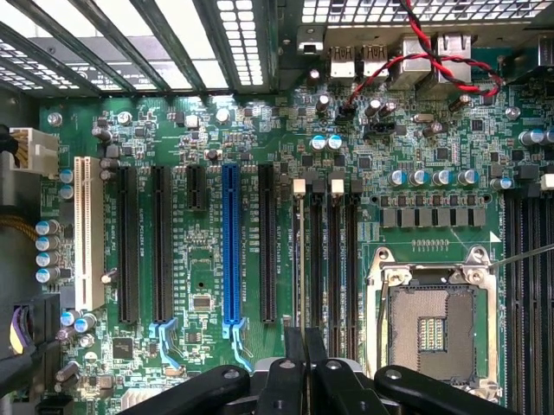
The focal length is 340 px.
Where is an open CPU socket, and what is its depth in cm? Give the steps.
Location: (431, 325)
Edge pixels: (367, 323), (496, 323)
Apparent size = 496 - 367 = 129 px
Real size ≈ 7.6 cm
Distance = focal length * real size / apparent size = 340 * 7.6 / 129 = 20.0 cm
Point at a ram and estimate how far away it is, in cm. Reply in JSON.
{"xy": [299, 258], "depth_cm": 20.0}
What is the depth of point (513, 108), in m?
0.199
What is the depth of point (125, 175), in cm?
19.3
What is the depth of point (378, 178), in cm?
20.1
